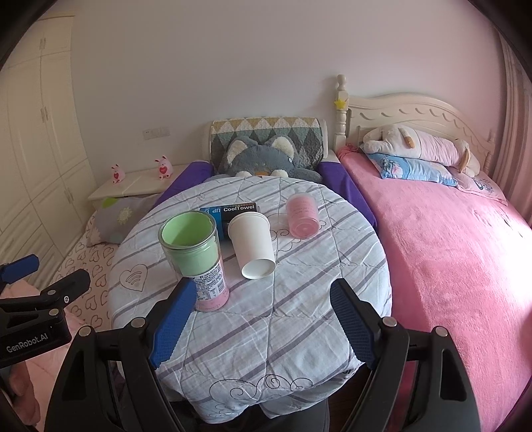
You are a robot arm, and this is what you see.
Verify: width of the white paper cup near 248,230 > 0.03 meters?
yes
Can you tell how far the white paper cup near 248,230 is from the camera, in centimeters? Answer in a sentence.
From the lens, the white paper cup near 248,230 is about 32.5 centimeters away.
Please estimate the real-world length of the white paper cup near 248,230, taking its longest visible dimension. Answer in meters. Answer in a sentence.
The length of the white paper cup near 248,230 is about 0.109 meters.
